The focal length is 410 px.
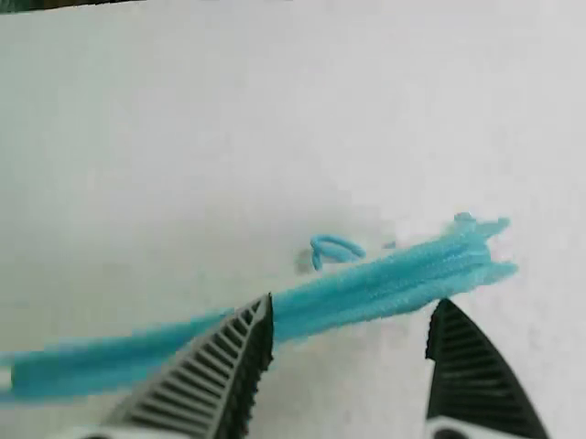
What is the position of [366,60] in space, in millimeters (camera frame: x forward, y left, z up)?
(355, -62, 136)

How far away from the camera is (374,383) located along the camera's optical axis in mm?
283

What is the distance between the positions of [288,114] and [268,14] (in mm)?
99

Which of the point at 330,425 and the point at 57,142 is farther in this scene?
the point at 57,142

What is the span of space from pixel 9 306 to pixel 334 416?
232 millimetres

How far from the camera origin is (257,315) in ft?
0.389

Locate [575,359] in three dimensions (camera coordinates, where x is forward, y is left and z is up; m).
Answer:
(0.295, -0.201, -0.100)

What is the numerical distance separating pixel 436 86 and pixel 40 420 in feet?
1.246

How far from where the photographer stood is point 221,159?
0.324 metres

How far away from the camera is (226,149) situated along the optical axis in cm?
32.6

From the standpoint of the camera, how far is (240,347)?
106mm

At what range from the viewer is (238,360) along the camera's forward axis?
100 millimetres

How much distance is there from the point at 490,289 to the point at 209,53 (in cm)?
29.3

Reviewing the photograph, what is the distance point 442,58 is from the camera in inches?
14.09

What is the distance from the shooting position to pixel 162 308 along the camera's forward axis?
28.8 cm

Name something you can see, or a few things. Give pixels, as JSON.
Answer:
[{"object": "pouch", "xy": [394, 274]}]

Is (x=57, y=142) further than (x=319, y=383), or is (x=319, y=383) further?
(x=57, y=142)

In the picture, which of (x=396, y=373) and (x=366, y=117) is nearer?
(x=396, y=373)
